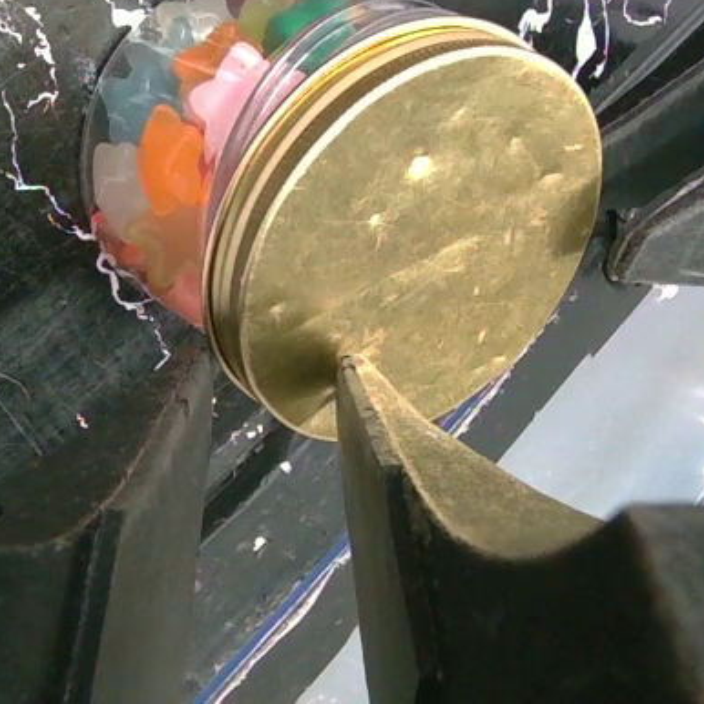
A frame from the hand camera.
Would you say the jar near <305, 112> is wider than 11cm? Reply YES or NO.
NO
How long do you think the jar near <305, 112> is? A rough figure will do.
It measures roughly 11cm.
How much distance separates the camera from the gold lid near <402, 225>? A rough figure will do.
Depth: 14cm.
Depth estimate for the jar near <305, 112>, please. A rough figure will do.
I'd estimate 12cm.
